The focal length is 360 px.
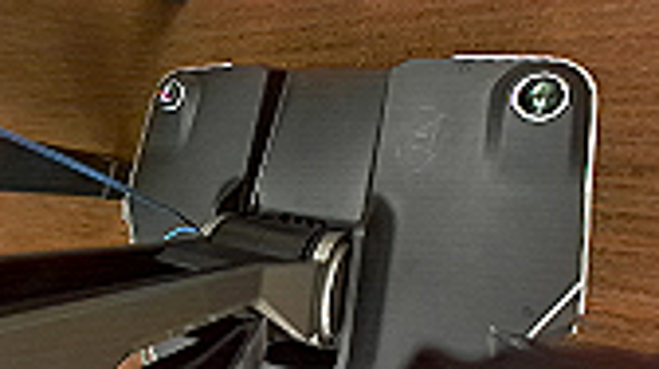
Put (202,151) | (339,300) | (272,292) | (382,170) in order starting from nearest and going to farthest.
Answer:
(272,292) → (339,300) → (382,170) → (202,151)

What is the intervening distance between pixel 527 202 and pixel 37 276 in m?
0.43

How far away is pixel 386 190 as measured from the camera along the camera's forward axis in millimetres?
436

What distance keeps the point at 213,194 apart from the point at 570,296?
46.4 centimetres

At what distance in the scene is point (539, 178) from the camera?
0.39 metres

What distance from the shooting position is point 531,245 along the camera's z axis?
380 millimetres

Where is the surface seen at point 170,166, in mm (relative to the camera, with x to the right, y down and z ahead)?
(-259, -28, 581)

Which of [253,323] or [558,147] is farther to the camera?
[558,147]

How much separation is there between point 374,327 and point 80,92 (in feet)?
3.23

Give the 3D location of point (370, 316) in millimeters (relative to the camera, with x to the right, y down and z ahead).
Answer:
(48, 153, 408)

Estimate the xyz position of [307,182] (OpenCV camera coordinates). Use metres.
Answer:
(-0.030, -0.002, 0.516)

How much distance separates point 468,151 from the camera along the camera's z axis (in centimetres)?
41.6

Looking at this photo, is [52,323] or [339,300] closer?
[52,323]

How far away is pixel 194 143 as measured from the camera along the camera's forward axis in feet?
1.88

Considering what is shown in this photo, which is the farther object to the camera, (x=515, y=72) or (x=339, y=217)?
(x=339, y=217)

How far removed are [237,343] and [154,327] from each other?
8.6cm

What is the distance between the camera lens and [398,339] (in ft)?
1.30

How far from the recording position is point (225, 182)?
0.53 meters

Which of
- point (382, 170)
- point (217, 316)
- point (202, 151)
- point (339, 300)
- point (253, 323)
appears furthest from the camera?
point (202, 151)

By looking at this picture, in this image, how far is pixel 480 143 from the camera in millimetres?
413

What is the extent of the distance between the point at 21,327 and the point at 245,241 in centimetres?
26.0

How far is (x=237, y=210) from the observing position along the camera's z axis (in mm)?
516

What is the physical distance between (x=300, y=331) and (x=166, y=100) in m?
0.46
